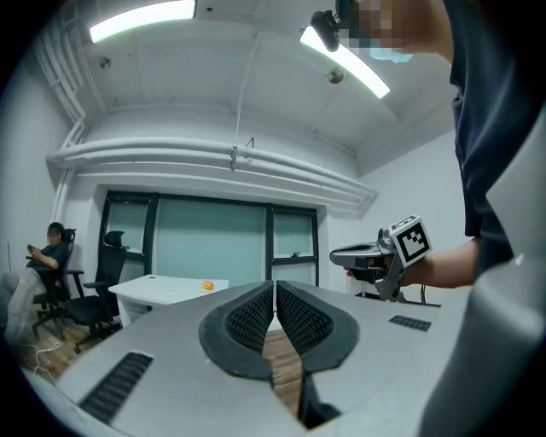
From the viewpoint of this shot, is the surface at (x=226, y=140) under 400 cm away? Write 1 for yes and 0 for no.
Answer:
1
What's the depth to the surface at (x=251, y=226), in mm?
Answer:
About 1958 mm.
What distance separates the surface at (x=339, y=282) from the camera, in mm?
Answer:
About 1989 mm.
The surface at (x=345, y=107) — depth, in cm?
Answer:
About 166.6 cm.
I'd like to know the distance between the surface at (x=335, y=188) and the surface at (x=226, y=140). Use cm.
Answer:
About 181.7 cm.
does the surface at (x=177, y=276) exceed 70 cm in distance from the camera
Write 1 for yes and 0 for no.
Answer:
1
